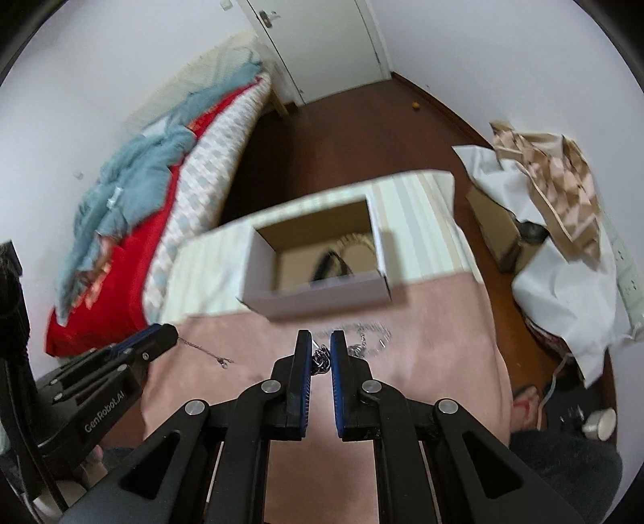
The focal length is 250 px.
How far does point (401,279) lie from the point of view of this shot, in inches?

12.2 in.

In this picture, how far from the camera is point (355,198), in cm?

31.3 cm.

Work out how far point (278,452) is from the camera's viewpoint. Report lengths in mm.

249 mm.

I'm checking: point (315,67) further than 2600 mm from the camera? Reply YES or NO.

NO.

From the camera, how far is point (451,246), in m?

0.305 m.

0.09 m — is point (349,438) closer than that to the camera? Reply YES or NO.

YES.

